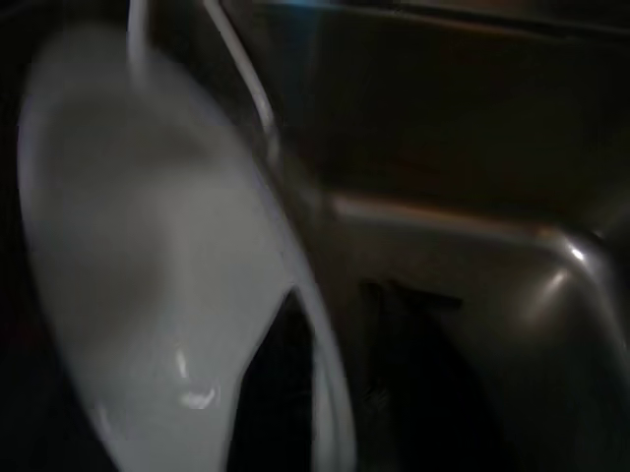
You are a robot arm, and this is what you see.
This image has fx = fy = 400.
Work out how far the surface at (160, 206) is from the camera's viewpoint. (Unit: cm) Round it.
16 cm
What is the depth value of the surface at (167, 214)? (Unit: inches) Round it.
6 in
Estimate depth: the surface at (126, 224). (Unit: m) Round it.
0.16 m
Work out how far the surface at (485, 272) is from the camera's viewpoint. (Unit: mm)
362 mm
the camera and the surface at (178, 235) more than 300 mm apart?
no
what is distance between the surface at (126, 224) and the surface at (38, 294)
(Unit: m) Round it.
0.06 m
